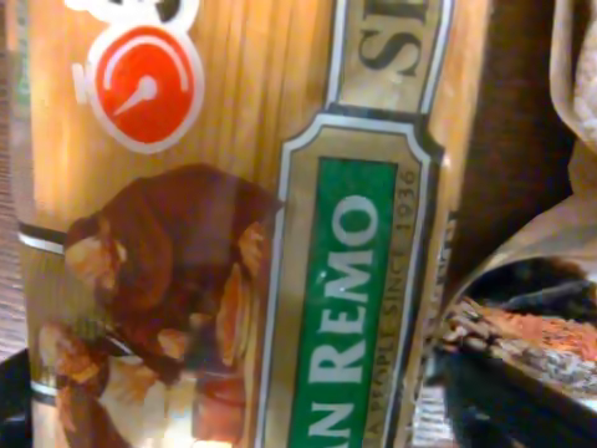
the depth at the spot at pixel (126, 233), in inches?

~2.4 in

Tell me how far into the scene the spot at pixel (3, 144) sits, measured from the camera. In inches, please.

~3.7 in

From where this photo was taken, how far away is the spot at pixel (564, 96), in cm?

~8.0 cm

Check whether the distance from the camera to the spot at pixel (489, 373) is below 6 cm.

no

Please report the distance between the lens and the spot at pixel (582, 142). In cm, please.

~8.4 cm

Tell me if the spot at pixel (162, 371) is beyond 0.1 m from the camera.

no

